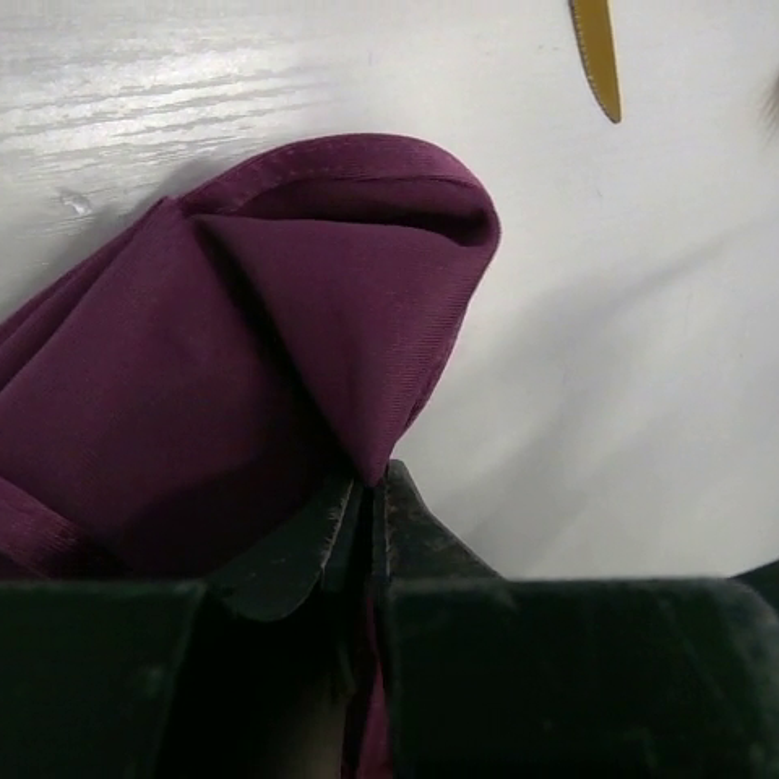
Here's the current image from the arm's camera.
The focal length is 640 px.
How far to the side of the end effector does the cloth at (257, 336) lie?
Left 2.4 cm.

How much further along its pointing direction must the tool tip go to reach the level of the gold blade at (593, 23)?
13.3 cm.

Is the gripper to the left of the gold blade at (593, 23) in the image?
Yes.

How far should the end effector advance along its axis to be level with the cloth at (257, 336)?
1.5 cm.

